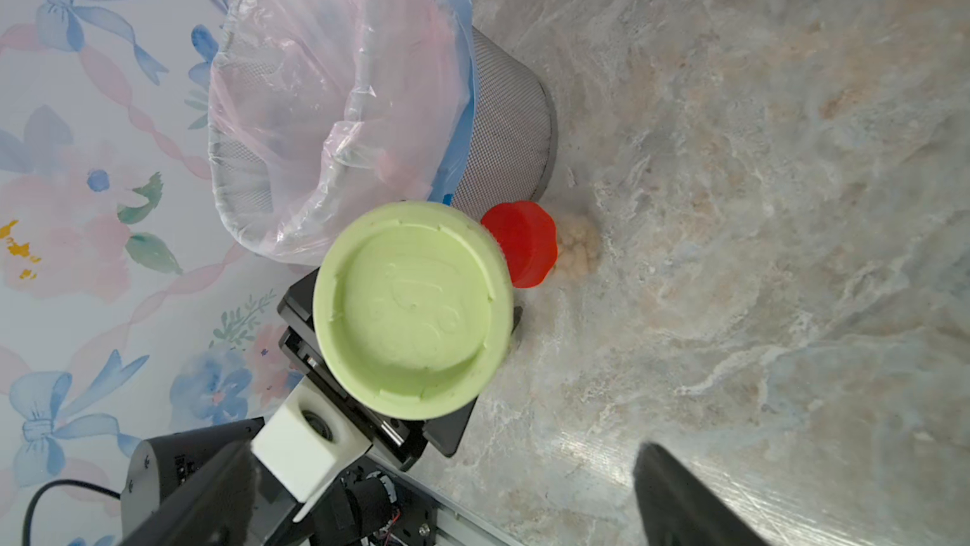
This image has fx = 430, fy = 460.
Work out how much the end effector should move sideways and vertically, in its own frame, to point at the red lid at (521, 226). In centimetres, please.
right 5.7, down 7.4
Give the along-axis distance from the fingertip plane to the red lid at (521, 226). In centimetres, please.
25.6
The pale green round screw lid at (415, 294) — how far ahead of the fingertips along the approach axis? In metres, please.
0.073
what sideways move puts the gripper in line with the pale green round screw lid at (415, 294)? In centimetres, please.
left 1.5
